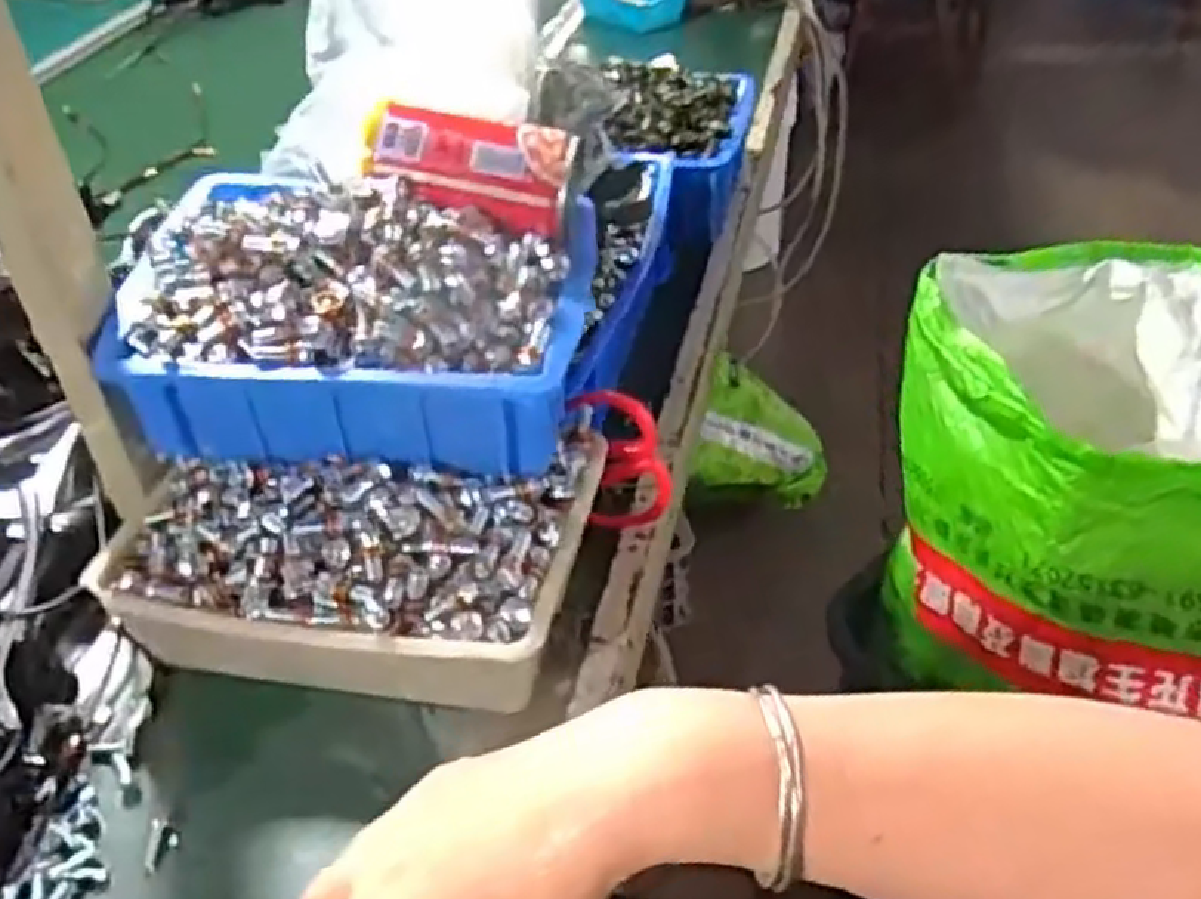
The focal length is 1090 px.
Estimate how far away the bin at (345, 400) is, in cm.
60.2
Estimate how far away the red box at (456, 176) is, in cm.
59.1
